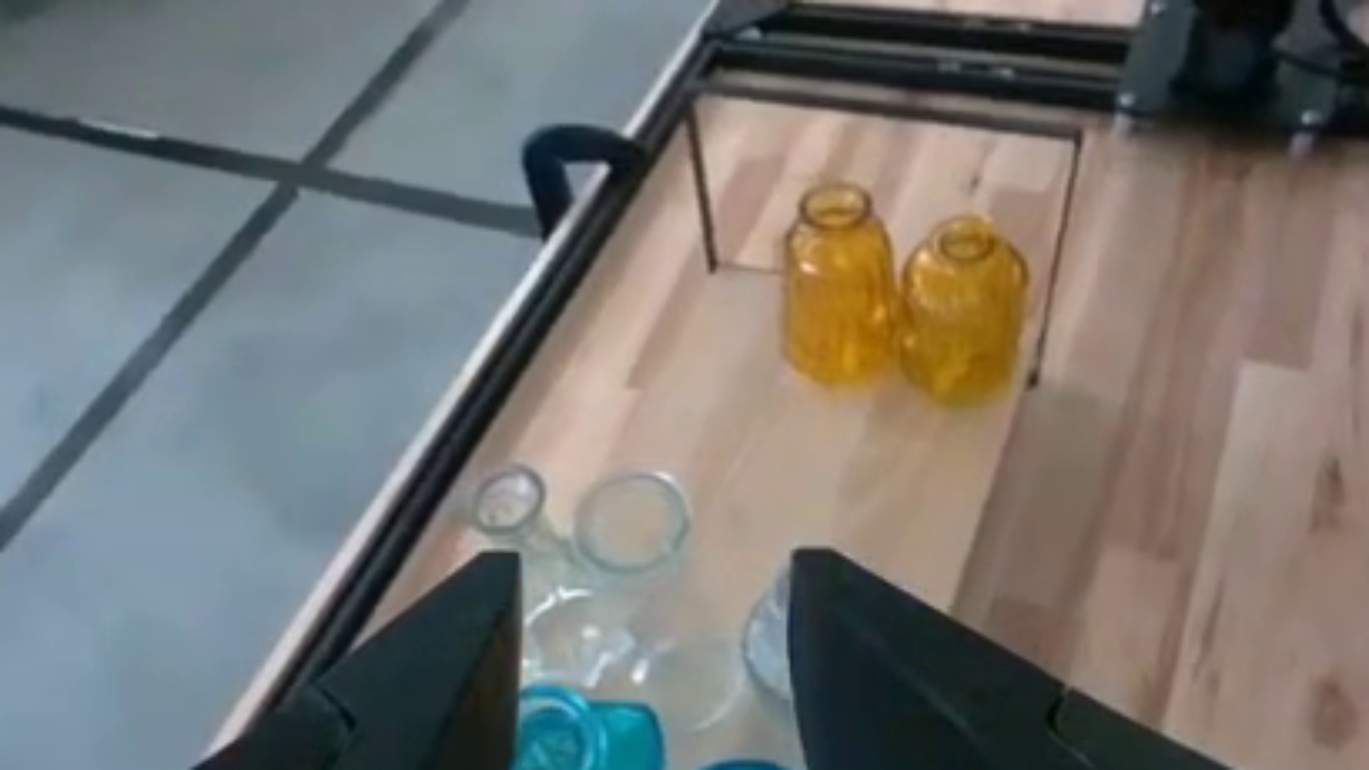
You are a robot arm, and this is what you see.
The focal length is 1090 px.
(1) left or right: which way does the blue vase seen at (587, 768) go to reach the yellow vase seen at (969, 276)?
1: right 2: left
Solution: 1
(2) Quick check: is the yellow vase seen at (969, 276) more than 11cm wide?
1: Yes 2: No
Solution: 2
(3) Looking at the picture, is the yellow vase seen at (969, 276) down or up from the blue vase seen at (587, 768)? Just say which.
1: up 2: down
Solution: 1
